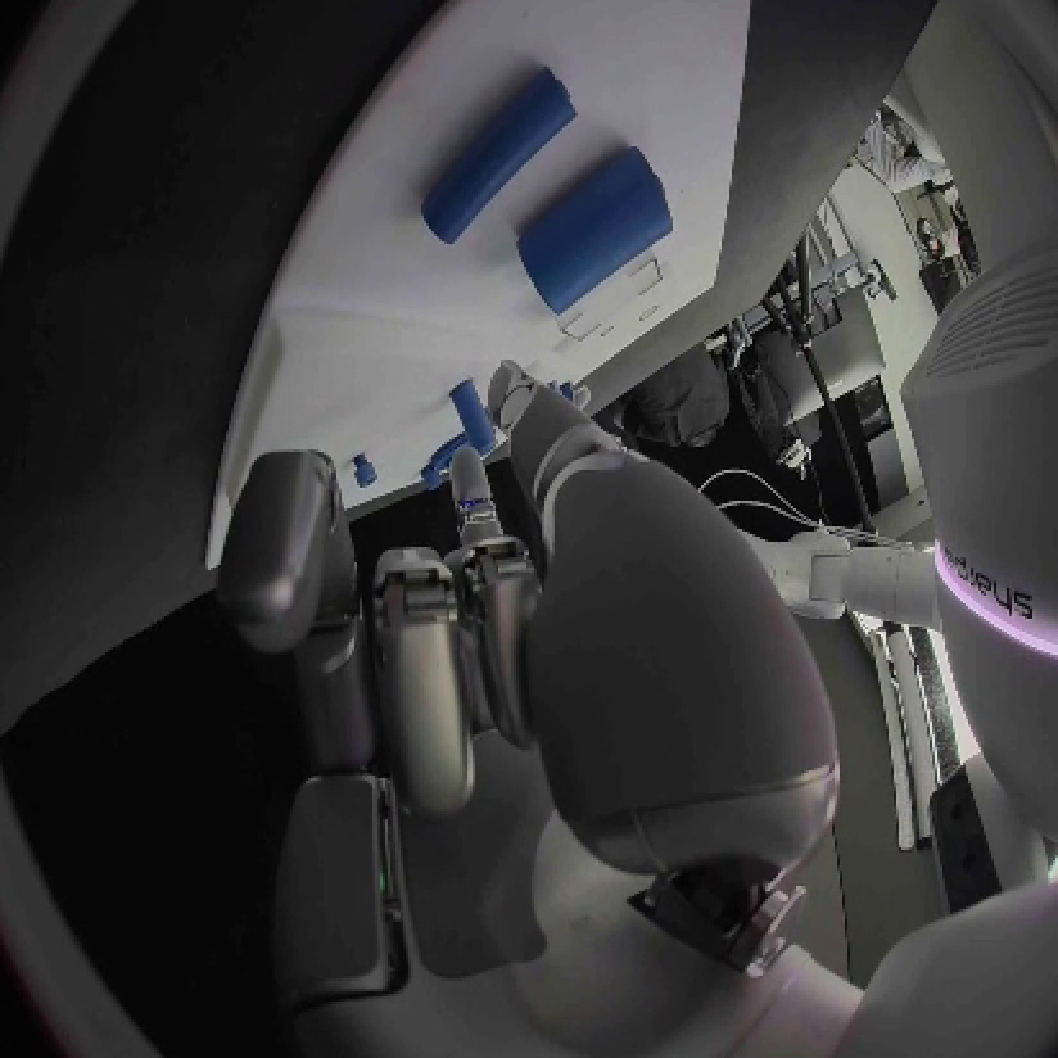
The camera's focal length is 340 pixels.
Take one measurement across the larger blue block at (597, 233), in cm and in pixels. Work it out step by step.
Physical size ≈ 3.2 cm
Edge pixels: (568, 194), (622, 266)
Apparent size = √((622 − 568)² + (266 − 194)²) = 90 px
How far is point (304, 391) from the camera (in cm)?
10.6
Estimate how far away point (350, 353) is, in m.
0.109
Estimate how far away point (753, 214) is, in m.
0.227
